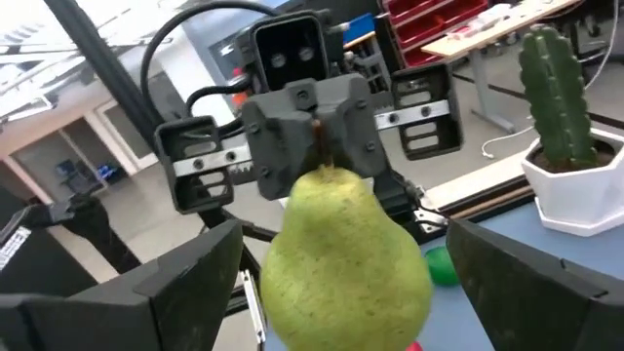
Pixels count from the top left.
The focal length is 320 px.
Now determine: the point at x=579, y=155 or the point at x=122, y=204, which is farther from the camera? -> The point at x=122, y=204.
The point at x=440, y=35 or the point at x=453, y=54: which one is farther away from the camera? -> The point at x=440, y=35.
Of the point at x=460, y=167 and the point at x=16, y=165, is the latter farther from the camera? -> Yes.
